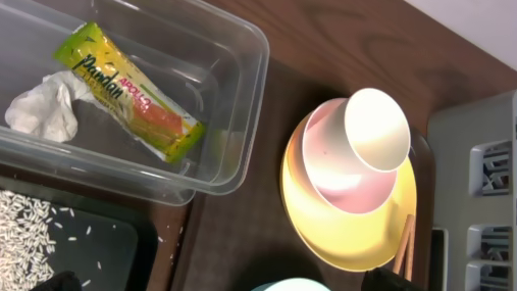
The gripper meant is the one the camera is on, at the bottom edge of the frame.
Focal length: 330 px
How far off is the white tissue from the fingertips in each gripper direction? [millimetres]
Left: 134 mm, up: 5 mm, forward: 175 mm

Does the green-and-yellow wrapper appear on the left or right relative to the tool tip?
Left

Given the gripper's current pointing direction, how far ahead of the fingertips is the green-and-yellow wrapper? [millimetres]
Approximately 212 mm

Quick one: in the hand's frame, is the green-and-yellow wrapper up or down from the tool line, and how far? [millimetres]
Up: 7 mm

